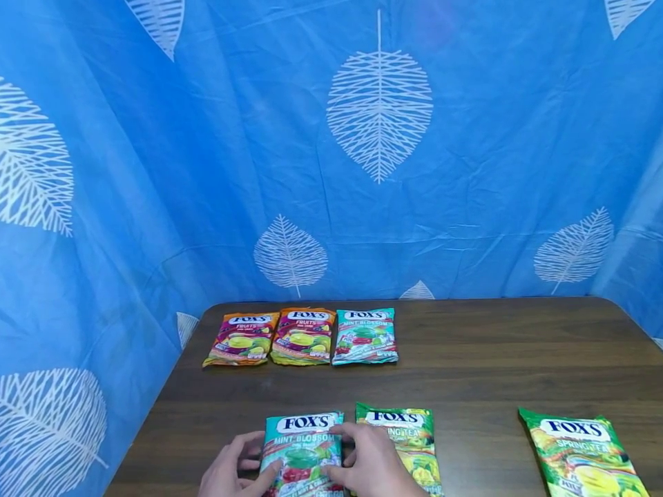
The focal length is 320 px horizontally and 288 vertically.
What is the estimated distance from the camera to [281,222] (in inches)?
26.18

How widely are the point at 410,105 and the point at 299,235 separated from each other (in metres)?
0.34

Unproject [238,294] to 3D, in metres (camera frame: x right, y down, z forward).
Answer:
(-0.235, 0.129, 0.826)

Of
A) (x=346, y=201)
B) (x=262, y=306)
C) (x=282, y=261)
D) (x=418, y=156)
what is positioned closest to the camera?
(x=418, y=156)

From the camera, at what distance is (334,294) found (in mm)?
816

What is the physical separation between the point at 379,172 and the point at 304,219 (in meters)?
0.18

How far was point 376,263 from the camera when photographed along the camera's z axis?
0.74 metres

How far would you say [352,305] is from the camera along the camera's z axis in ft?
2.78

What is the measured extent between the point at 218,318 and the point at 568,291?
2.811ft

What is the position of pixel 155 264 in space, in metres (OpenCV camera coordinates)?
(-0.348, 0.035, 0.655)

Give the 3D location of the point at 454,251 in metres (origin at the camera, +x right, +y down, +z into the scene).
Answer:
(0.268, 0.007, 0.694)

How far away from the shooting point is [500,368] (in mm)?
624

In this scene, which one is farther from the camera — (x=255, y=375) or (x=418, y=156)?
(x=255, y=375)

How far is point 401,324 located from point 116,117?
2.246ft

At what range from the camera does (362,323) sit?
0.71 metres

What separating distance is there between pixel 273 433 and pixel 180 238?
17.94 inches

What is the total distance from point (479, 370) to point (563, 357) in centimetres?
17.2

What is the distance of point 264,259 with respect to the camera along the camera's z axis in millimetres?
726

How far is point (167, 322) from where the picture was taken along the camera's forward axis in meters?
0.68

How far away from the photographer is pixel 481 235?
2.156ft

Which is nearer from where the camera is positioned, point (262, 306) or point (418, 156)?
point (418, 156)

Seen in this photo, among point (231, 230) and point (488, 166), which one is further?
point (231, 230)

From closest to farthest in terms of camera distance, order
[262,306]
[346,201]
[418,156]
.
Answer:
[418,156]
[346,201]
[262,306]
